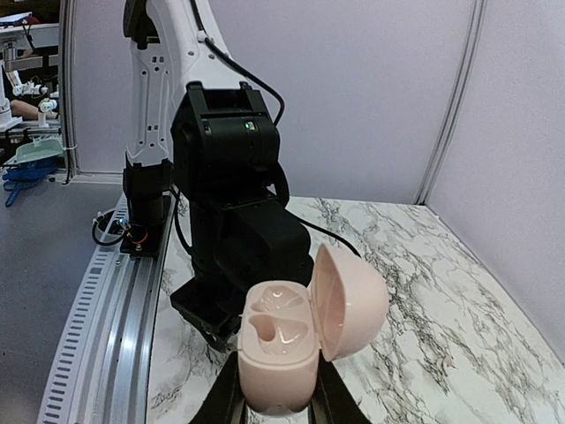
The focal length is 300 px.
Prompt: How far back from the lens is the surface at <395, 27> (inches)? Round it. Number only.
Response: 25

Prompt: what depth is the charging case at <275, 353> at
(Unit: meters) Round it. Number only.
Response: 0.07

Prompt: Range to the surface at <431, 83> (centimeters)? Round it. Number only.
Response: 73

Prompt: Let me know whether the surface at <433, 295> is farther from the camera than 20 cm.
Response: Yes

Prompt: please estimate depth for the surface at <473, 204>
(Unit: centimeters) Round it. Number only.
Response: 70

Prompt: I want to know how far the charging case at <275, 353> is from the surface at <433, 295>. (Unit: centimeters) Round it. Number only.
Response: 54

